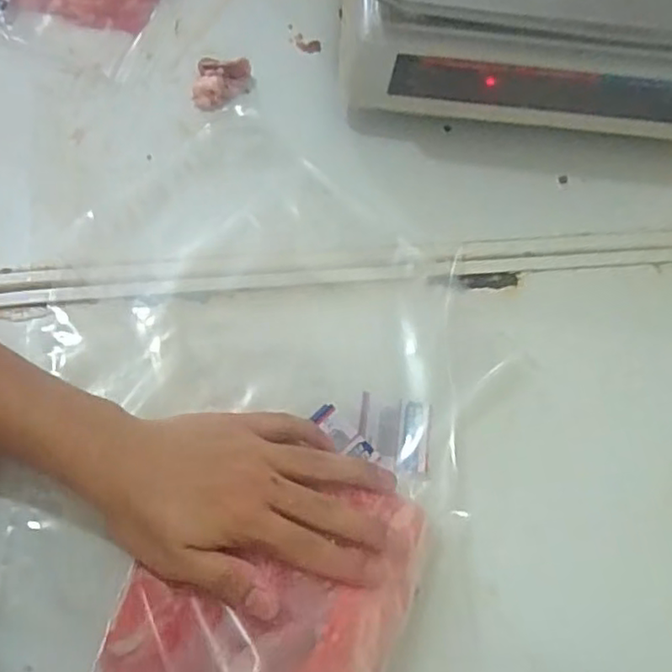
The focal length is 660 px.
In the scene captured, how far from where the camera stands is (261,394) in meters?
0.47

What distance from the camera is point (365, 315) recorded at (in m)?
0.50

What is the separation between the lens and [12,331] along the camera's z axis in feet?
1.46

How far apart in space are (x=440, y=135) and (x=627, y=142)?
0.15m

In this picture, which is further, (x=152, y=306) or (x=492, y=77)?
(x=492, y=77)

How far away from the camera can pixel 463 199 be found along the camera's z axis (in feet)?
1.84

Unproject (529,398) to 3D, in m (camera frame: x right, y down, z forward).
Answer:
(0.134, 0.045, 0.508)

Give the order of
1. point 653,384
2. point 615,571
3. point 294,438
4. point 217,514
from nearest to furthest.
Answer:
point 217,514, point 294,438, point 615,571, point 653,384

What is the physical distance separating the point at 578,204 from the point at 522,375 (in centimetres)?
16.7

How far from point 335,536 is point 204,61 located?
40.0 cm

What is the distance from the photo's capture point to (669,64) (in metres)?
0.55

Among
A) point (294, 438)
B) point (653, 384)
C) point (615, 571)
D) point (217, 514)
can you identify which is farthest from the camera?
point (653, 384)

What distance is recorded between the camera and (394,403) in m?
0.48

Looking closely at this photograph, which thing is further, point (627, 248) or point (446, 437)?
point (627, 248)

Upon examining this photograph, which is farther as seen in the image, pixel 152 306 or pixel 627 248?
pixel 627 248

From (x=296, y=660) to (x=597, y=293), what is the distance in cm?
36.0

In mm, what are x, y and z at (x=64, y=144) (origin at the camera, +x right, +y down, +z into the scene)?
(-225, -159, 511)

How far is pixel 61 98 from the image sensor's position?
1.720ft

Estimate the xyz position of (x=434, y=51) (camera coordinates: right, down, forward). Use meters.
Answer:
(0.069, -0.217, 0.520)

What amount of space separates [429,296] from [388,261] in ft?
0.14

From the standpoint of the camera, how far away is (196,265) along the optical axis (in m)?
0.49

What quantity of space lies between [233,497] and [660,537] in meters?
0.30

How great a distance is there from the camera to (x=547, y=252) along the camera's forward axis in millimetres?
559
